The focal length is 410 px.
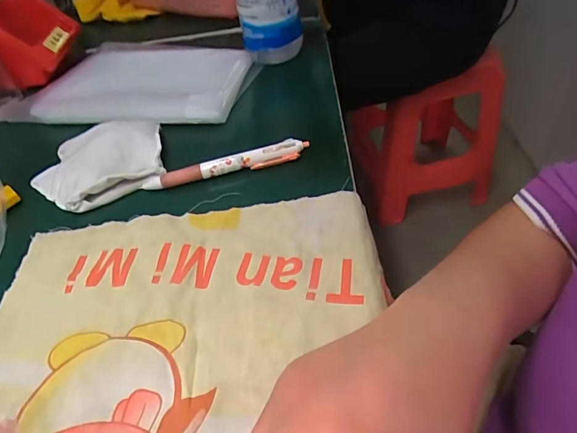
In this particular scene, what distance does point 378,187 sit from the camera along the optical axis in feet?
3.828

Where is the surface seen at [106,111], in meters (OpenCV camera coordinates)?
(-0.186, -0.107, 0.425)

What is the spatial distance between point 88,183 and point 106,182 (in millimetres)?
15

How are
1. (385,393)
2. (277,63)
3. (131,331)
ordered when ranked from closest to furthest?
(385,393)
(131,331)
(277,63)

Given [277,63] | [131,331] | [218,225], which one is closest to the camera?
[131,331]

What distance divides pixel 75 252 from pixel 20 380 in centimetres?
9.9

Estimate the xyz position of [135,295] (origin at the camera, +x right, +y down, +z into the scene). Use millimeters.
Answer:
(-104, 53, 280)

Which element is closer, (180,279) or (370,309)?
(370,309)

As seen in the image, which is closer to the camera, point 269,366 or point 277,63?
point 269,366

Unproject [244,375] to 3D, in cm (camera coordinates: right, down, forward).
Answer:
(-2.4, 8.9, 23.1)

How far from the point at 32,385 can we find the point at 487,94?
1135mm

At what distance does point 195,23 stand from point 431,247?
3.490 ft

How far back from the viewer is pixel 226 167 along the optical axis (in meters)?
0.349

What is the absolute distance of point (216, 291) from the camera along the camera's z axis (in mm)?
271

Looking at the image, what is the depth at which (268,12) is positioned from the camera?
442mm

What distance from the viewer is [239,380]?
0.229 metres

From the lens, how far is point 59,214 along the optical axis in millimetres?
344

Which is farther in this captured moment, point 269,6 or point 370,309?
point 269,6

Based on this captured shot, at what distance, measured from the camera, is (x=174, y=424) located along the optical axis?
21.7 cm

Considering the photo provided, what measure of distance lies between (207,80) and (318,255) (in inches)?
9.86

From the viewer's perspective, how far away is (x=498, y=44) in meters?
0.988

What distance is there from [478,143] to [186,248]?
1.086 metres

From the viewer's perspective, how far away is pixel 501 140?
119.2 centimetres
